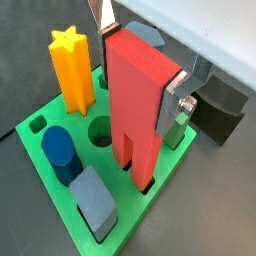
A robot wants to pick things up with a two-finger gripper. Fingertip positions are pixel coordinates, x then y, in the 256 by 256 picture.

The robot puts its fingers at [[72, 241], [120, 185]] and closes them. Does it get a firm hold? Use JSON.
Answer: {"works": true}

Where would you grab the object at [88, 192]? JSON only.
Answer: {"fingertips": [[76, 227], [112, 187]]}

